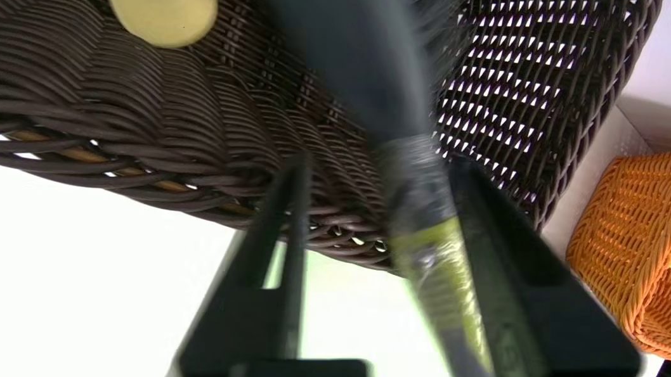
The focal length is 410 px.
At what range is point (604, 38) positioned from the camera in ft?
0.61

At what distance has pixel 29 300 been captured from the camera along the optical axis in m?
0.19

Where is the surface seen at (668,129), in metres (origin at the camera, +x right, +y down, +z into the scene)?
(0.308, -0.054, 0.364)

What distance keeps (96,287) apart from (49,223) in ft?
0.13

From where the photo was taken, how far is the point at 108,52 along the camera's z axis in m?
0.13

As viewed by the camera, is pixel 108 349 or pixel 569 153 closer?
pixel 569 153

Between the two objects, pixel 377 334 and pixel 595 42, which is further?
pixel 377 334

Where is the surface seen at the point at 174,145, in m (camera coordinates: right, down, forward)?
(-0.043, -0.012, 0.111)

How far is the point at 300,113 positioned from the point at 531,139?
11.5 centimetres

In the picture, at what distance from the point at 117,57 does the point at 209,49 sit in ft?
0.18

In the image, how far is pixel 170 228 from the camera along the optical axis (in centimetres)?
21.2

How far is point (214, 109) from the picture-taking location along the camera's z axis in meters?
0.14

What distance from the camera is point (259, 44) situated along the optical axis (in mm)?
190

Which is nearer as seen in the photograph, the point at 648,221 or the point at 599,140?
the point at 648,221

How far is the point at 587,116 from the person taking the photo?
0.18m

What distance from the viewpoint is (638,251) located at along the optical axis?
0.34 m

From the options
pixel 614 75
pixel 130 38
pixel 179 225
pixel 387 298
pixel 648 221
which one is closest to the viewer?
pixel 130 38

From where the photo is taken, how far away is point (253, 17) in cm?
18.5

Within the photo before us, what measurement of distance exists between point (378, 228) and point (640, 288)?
0.968ft

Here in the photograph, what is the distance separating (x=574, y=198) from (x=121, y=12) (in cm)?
40.8

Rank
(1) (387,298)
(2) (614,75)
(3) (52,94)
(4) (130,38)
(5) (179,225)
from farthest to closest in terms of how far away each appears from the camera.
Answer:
(1) (387,298) → (5) (179,225) → (2) (614,75) → (4) (130,38) → (3) (52,94)

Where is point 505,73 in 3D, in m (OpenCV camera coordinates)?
(0.092, -0.063, 0.217)

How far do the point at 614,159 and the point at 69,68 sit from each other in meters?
0.46
